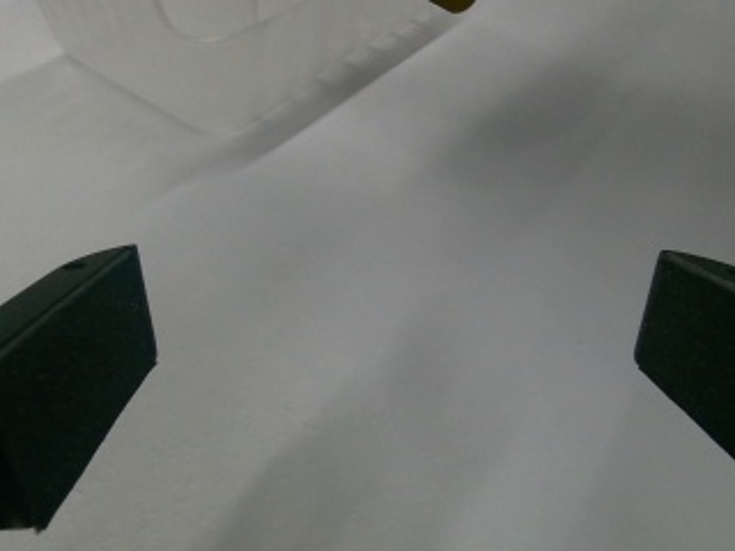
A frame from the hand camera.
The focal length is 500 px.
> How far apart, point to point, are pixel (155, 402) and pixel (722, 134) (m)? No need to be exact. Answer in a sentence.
The actual distance between pixel (155, 402) and pixel (722, 134) is close to 0.32 m.
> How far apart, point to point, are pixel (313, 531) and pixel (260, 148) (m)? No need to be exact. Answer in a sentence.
The actual distance between pixel (313, 531) and pixel (260, 148) is close to 0.17 m.
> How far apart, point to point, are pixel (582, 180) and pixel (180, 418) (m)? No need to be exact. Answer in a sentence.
The actual distance between pixel (582, 180) and pixel (180, 418) is close to 0.21 m.
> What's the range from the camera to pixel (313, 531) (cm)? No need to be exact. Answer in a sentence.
The camera sees pixel (313, 531) at a depth of 14 cm.
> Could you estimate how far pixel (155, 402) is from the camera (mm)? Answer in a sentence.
Pixel (155, 402) lies at roughly 155 mm from the camera.
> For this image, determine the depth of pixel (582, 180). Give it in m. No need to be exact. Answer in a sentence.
The distance between the lens and pixel (582, 180) is 0.24 m.
